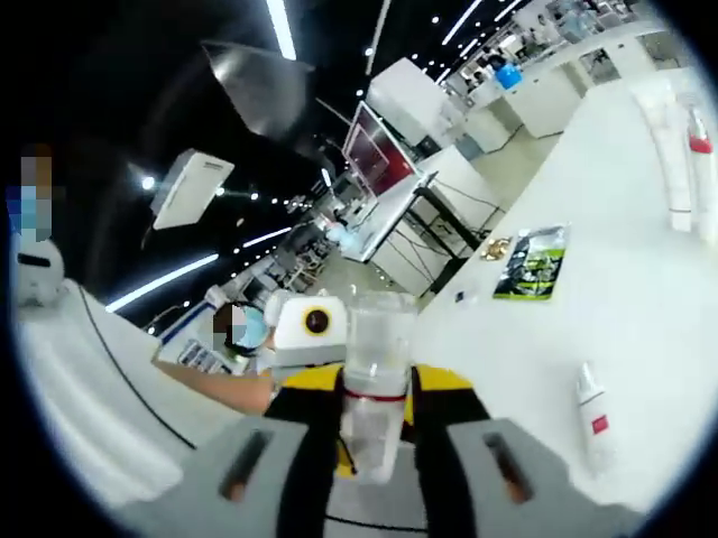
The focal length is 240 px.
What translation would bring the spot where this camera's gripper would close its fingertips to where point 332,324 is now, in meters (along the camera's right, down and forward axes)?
(-0.048, -0.001, 0.072)

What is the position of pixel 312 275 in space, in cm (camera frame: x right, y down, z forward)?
(-139.6, 28.1, 517.6)

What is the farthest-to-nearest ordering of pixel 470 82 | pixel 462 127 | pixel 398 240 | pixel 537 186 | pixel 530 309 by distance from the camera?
pixel 470 82
pixel 462 127
pixel 398 240
pixel 537 186
pixel 530 309

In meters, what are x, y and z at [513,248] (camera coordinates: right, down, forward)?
(0.259, -0.027, 0.386)

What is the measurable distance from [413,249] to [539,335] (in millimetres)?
1712

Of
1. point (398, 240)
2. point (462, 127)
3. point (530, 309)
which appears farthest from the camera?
point (462, 127)

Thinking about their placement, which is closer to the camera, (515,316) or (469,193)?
(515,316)

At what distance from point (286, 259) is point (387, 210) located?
498.7cm

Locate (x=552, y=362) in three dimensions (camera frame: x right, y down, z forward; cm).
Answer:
(19.9, 11.2, 18.9)

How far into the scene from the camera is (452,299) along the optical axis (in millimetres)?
439

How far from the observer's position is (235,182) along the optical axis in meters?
3.256

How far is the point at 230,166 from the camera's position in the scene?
242.1 centimetres

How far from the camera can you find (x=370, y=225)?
2.138ft

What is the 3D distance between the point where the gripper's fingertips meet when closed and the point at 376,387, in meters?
0.029

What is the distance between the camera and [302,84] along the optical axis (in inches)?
15.04

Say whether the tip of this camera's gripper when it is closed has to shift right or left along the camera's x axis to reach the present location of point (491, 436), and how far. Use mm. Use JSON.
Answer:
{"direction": "right", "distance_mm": 25}

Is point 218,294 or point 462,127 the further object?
point 218,294

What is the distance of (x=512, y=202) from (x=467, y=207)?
0.470 metres

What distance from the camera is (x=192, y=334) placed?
390.4 cm

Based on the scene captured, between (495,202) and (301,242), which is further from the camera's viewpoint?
(301,242)

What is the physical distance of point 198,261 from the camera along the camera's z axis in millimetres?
3852

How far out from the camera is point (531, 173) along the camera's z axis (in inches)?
74.54

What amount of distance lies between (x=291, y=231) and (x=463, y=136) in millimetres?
4068

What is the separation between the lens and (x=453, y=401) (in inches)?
2.99

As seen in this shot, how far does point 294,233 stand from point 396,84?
3862 mm

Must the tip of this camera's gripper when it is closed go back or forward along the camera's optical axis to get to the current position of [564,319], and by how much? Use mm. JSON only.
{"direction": "forward", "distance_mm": 82}

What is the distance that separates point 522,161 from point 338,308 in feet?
9.663
